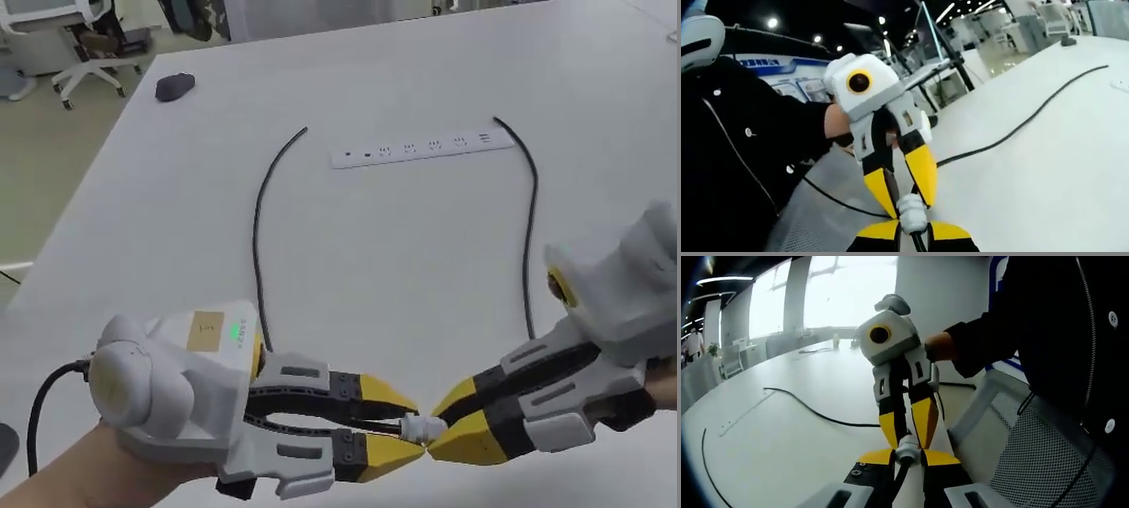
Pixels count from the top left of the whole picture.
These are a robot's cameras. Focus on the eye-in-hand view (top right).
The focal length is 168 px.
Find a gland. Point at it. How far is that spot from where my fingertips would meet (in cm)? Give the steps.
Where the fingertips would meet: pixel (911, 216), depth ≈ 12.5 cm
Gland: pixel (913, 213), depth ≈ 10.9 cm
Forward = object depth − fingertip depth = 10.9 − 12.5 = -1.6 cm
Right of the fingertips ≈ 0.0 cm
Down from the fingertips ≈ -1.0 cm
Straight-line distance = √(forward² + right² + down²) = √((-1.6)² + 0.0² + (-1.0)²) = 1.9 cm
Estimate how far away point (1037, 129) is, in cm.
24.6
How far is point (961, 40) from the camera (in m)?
3.933
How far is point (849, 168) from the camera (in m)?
0.342
